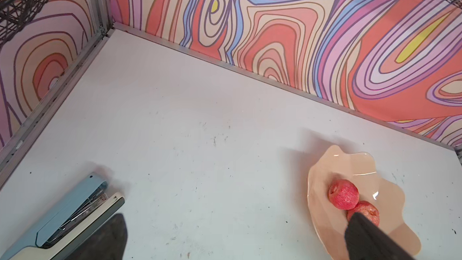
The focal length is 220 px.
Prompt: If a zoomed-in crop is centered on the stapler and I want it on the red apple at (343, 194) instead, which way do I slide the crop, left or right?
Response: right

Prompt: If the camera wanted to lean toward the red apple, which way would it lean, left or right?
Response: right

